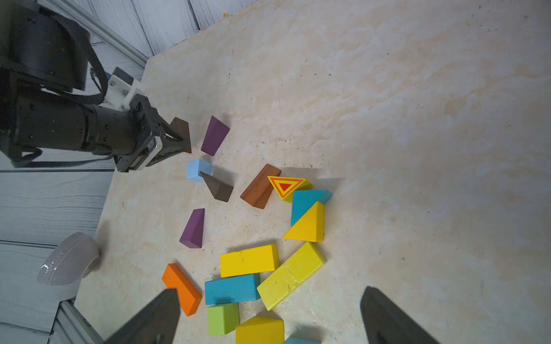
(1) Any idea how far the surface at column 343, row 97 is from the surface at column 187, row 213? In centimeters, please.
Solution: 31.8
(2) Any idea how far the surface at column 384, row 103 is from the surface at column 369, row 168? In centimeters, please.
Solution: 7.6
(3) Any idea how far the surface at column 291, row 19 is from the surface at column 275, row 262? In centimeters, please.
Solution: 37.2
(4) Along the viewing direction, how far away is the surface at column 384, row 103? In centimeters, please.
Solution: 22.6
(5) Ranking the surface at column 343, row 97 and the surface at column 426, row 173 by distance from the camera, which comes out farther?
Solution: surface at column 343, row 97
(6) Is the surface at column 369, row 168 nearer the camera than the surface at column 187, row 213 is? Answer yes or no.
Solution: Yes.
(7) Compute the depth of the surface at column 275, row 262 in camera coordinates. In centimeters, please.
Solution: 24.1
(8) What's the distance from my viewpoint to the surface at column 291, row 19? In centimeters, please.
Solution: 33.6
